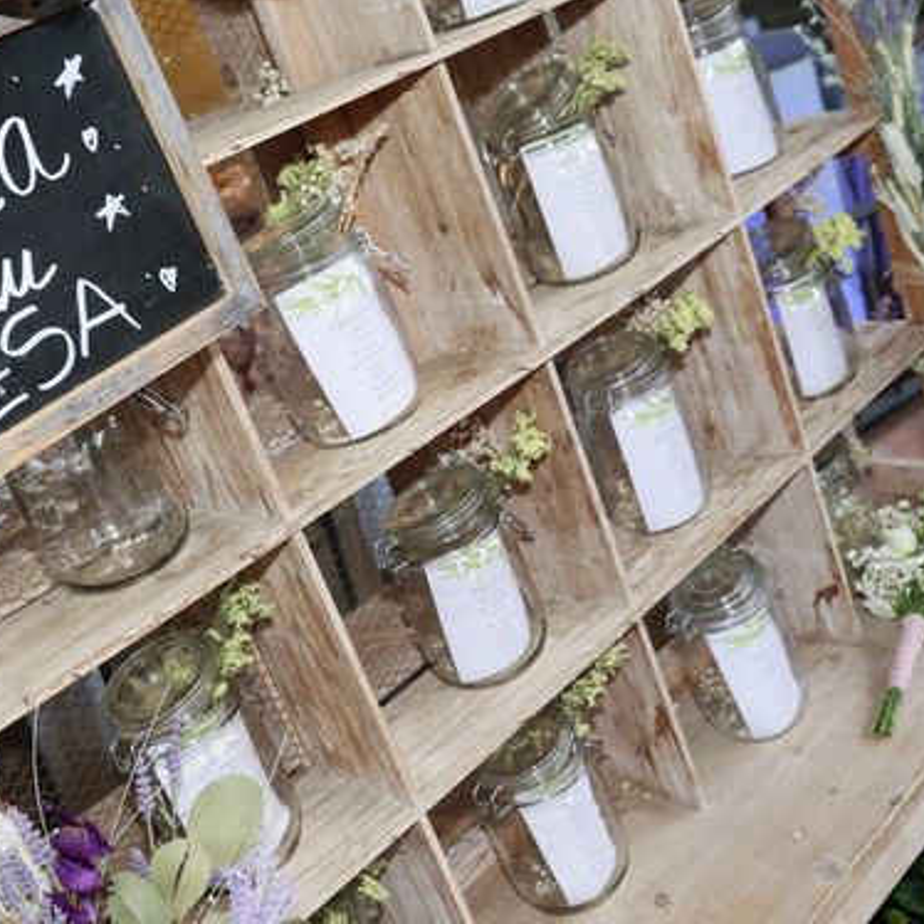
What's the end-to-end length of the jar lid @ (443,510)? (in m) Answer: I'd say 0.087 meters.
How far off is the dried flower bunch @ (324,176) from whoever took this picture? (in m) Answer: Around 1.537 meters.
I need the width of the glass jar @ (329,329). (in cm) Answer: It measures about 10.1 centimeters.
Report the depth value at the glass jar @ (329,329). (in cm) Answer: It's about 149.0 centimeters away.
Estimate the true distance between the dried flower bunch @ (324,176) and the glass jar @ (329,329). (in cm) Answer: Close to 12.2 centimeters.
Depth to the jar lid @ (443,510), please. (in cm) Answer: Estimated at 156.7 centimeters.
